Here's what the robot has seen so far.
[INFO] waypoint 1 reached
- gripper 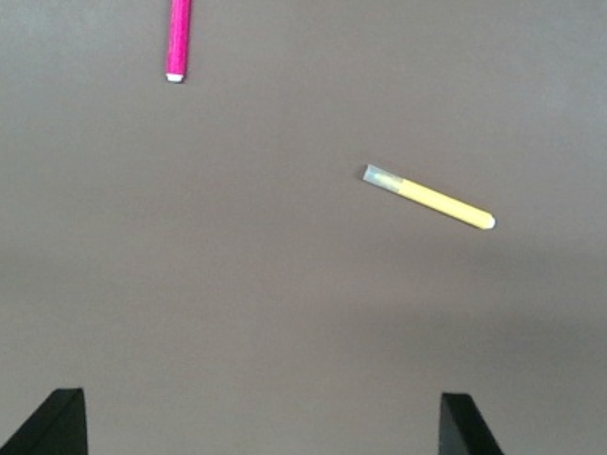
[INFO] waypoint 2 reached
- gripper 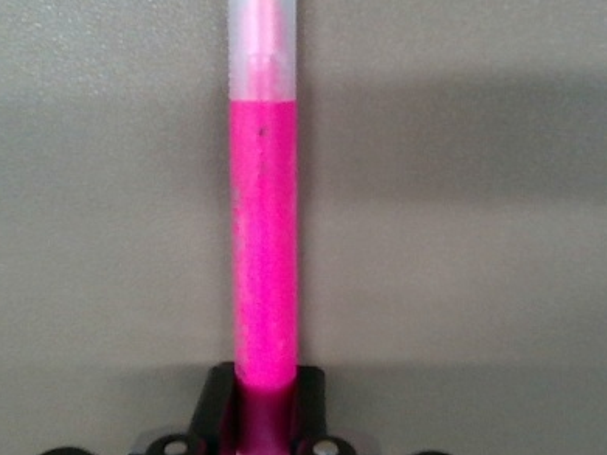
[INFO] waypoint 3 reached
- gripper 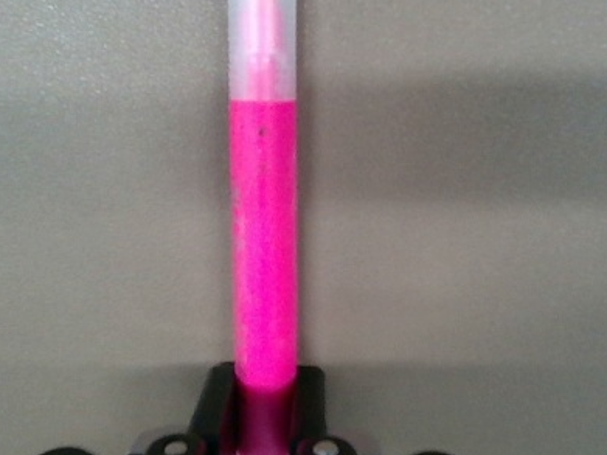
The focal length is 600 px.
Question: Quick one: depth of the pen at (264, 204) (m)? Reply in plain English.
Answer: In camera coordinates, the pen at (264, 204) has a depth of 0.135 m.

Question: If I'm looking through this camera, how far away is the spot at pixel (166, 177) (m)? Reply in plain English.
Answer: From where the picture was taken, the spot at pixel (166, 177) is about 0.150 m away.

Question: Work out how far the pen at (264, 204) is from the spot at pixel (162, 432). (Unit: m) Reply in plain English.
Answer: Between the pen at (264, 204) and the spot at pixel (162, 432), the distance is 0.074 m.

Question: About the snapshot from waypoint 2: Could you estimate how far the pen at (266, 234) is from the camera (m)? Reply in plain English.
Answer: Along the camera's viewing axis, the pen at (266, 234) is 0.136 m out.

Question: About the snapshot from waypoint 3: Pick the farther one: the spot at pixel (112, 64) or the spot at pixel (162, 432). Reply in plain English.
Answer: Seen from the camera, of the spot at pixel (112, 64) and the spot at pixel (162, 432) the further one is the spot at pixel (162, 432).

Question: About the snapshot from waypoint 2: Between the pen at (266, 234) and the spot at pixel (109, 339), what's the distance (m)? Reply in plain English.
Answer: Straight-line distance, the pen at (266, 234) to the spot at pixel (109, 339): 0.058 m.

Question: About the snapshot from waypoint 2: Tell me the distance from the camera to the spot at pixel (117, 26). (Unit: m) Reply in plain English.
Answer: The spot at pixel (117, 26) is at a depth of 0.141 m.

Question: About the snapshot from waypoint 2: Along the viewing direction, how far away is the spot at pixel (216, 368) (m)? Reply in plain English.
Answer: The distance between the lens and the spot at pixel (216, 368) is 0.159 m.

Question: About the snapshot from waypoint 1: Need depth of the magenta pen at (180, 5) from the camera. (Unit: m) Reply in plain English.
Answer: The magenta pen at (180, 5) lies at roughly 0.521 m from the camera.

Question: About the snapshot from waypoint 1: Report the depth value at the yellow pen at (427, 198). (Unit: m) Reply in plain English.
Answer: The yellow pen at (427, 198) sits 0.569 m from the camera.

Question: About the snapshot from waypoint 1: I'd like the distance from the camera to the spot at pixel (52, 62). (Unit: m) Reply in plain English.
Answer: Relative to the camera, the spot at pixel (52, 62) sits at a depth of 0.537 m.

